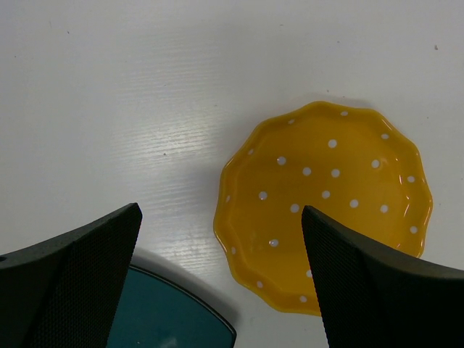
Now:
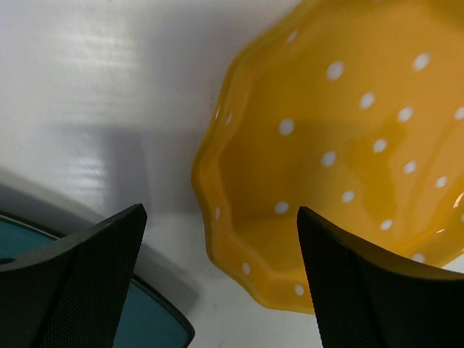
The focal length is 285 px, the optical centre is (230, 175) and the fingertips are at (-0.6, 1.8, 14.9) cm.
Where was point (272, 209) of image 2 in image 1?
[268, 244]
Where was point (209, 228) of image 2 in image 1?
[229, 260]
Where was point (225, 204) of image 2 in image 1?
[238, 245]
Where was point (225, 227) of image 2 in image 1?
[240, 258]
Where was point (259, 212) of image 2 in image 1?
[260, 247]
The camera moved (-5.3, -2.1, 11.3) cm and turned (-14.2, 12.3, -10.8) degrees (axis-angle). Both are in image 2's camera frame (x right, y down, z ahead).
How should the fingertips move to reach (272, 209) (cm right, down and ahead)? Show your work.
Match in image 1: (268, 244)
Lens distortion: small
With the camera's turn undone = (268, 244) rotated by (14.2, -12.3, 10.8) degrees = (200, 172)
Shift in x = 200 − 272 = -72 px
Pixels from centre = 200 − 230 = -30 px
Depth = (focal length × move right − pixels from centre × move ahead) ÷ shift = (285 × (-5.3) − (-30) × 11.3) ÷ (-72) = (-1510.5 − (-339)) ÷ (-72) = -1171.5 ÷ (-72) = 16.3 cm
Right of the camera = (x − centre x) × depth ÷ focal length = (272 − 230) × 16.3 ÷ 285 = 2.4 cm
Down from the camera = (y − centre y) × depth ÷ focal length = (209 − 175) × 16.3 ÷ 285 = 1.9 cm
From the fingertips = (right, down, depth) − fingertips = (2.4, 1.9, 16.3) − (-0.6, 1.8, 14.9) = (3.0, 0.1, 1.4) cm
Would closing now pinch that exact spot? maybe
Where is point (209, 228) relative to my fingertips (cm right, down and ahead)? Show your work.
Match in image 1: (229, 260)
Lens distortion: small
With the camera's turn undone = (229, 260) rotated by (14.2, -12.3, 10.8) degrees = (159, 181)
Shift in x = 159 − 209 = -50 px
Pixels from centre = 159 − 230 = -71 px
Depth = (focal length × move right − pixels from centre × move ahead) ÷ shift = (285 × (-5.3) − (-71) × 11.3) ÷ (-50) = (-1510.5 − (-802.3)) ÷ (-50) = -708.2 ÷ (-50) = 14.2 cm
Right of the camera = (x − centre x) × depth ÷ focal length = (209 − 230) × 14.2 ÷ 285 = -1.0 cm
Down from the camera = (y − centre y) × depth ÷ focal length = (228 − 175) × 14.2 ÷ 285 = 2.6 cm
From the fingertips = (right, down, depth) − fingertips = (-1.0, 2.6, 14.2) − (-0.6, 1.8, 14.9) = (-0.4, 0.8, -0.7) cm
Would closing now pinch that exact spot? yes
